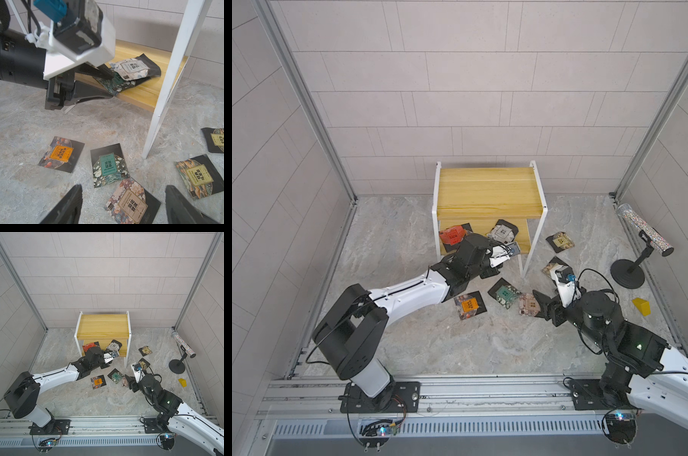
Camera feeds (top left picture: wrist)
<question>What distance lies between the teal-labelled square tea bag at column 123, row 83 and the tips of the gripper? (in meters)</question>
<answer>0.176 m</answer>
